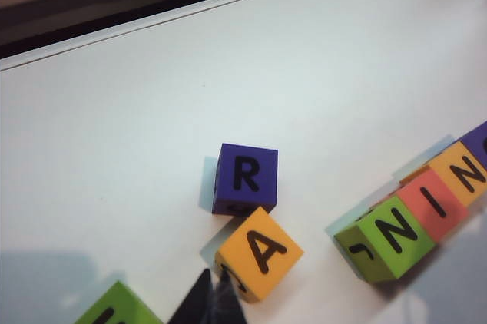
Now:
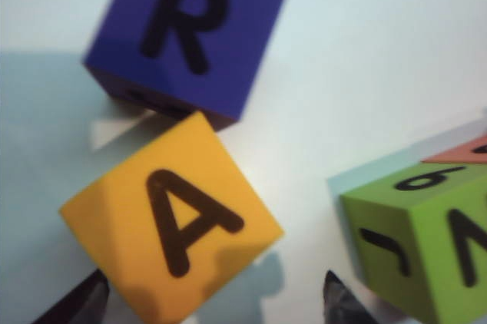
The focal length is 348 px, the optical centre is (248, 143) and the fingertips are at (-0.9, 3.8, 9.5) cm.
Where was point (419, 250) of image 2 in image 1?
[369, 241]
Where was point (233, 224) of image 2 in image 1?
[282, 250]
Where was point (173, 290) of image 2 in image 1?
[263, 280]
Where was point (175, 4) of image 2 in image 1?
[240, 169]
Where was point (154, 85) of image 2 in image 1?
[241, 199]
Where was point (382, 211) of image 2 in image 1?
[350, 232]
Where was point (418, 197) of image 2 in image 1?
[361, 220]
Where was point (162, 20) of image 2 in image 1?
[238, 175]
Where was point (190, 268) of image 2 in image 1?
[269, 270]
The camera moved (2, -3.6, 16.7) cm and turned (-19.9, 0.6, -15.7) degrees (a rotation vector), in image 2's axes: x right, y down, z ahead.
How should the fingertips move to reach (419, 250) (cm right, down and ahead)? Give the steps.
In image 1: (369, 241)
Lens distortion: small
With the camera's turn undone = (369, 241) rotated by (19.9, -0.6, 15.7) degrees = (346, 146)
Shift in y = 146 - 250 = -104 px
Pixels from centre = 146 - 143 = 3 px
Depth = (focal length * move down - pixels from centre * move ahead) / shift = (348 * (-3.6) - 3 * 16.7) / (-104) = (-1252.8 - 50.1) / (-104) = -1302.9 / (-104) = 12.5 cm
Right of the camera = (x - centre x) * depth / focal length = (419 - 248) * 12.5 / 348 = 6.1 cm
Down from the camera = (y - centre y) * depth / focal length = (250 - 143) * 12.5 / 348 = 3.8 cm
Offset = (right, down, depth) - fingertips = (6.1, 3.8, 12.5) - (-0.9, 3.8, 9.5) = (7.0, 0.0, 3.0) cm
If I closed now, would that point be between the fingertips? no
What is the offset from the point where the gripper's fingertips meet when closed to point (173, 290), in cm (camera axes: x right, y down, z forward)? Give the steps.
In image 1: (263, 280)
Lens distortion: small
With the camera's turn undone = (263, 280) rotated by (19.9, -0.6, 15.7) degrees = (239, 153)
Shift in y = 153 - 290 = -137 px
Pixels from centre = 153 - 143 = 10 px
Depth = (focal length * move down - pixels from centre * move ahead) / shift = (348 * (-3.6) - 10 * 16.7) / (-137) = (-1252.8 - 167) / (-137) = -1419.8 / (-137) = 10.4 cm
Right of the camera = (x - centre x) * depth / focal length = (173 - 248) * 10.4 / 348 = -2.2 cm
Down from the camera = (y - centre y) * depth / focal length = (290 - 143) * 10.4 / 348 = 4.4 cm
Offset = (right, down, depth) - fingertips = (-2.2, 4.4, 10.4) - (-0.9, 3.8, 9.5) = (-1.3, 0.6, 0.9) cm
If I closed now, would that point be between the fingertips? maybe
